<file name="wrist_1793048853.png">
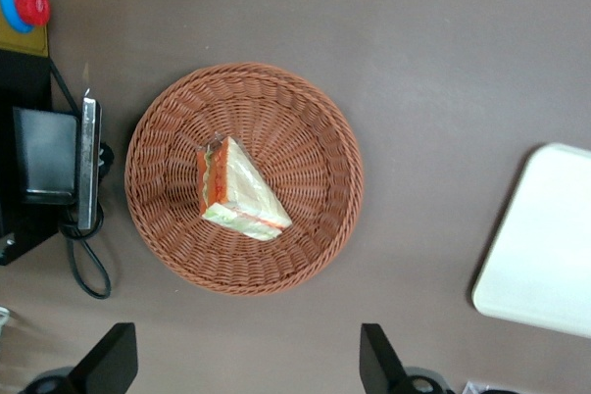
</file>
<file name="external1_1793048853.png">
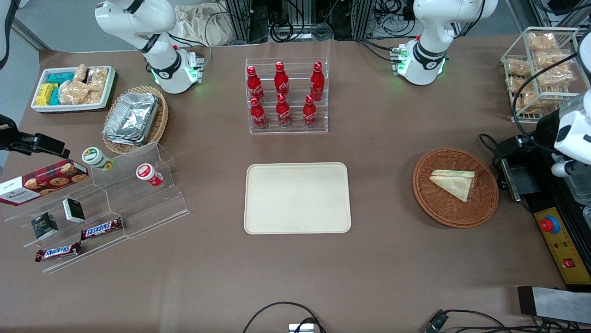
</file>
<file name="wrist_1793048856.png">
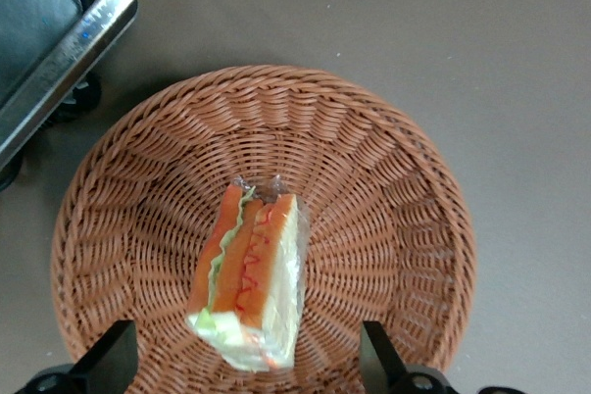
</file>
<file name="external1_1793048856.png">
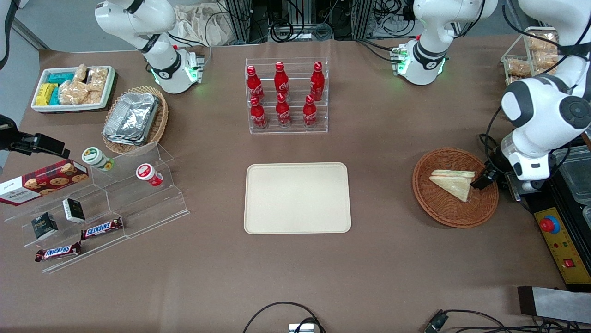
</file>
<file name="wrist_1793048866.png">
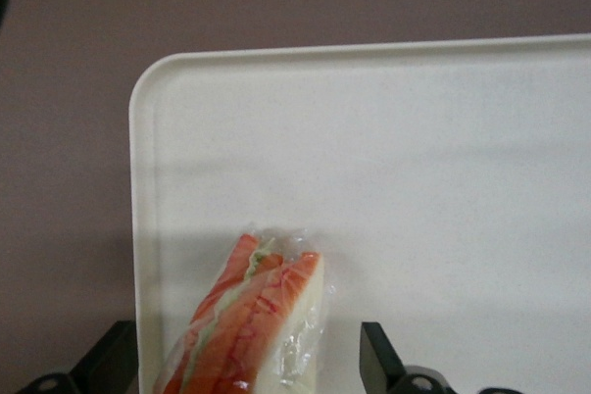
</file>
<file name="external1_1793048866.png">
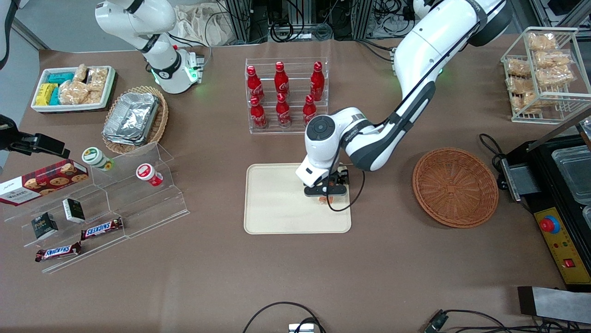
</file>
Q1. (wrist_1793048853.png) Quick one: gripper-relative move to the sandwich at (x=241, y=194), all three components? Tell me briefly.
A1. Move the gripper 2.8 cm to the left, 2.4 cm up and 25.8 cm forward.

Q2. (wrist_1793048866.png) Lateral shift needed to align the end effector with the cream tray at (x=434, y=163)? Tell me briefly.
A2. Best guess: 10.2 cm to the right.

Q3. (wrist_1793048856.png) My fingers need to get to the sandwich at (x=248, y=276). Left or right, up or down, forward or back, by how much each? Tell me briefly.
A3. That's 0.4 cm to the left, 0.9 cm up and 4.1 cm forward.

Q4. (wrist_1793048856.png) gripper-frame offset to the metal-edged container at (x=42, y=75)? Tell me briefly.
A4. It's 11.9 cm to the left, 11.6 cm up and 6.7 cm forward.

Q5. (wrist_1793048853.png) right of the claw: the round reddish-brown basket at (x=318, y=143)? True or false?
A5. true

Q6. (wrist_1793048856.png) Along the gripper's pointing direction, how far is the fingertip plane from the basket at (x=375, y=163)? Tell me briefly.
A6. Roughly 13.2 cm ahead of the tips.

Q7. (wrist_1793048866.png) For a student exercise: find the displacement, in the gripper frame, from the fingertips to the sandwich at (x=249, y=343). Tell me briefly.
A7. Go 0.1 cm to the left, 0.4 cm down and 0.5 cm back.

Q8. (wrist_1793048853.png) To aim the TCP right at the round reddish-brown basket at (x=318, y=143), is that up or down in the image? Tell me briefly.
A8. Up in the wrist-cam view.

